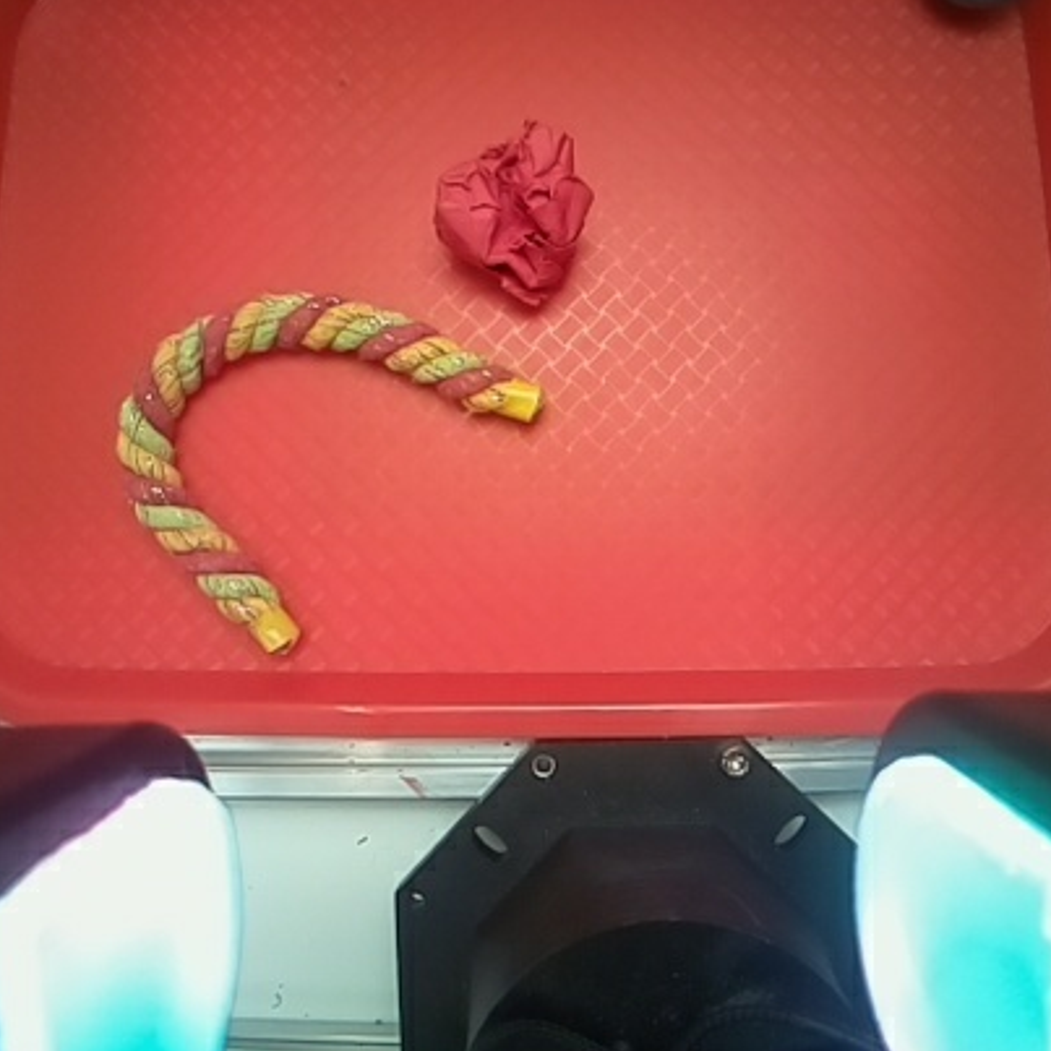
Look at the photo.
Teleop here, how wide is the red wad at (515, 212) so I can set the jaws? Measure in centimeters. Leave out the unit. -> 4.3
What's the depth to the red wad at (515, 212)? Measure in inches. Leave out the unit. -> 10.5
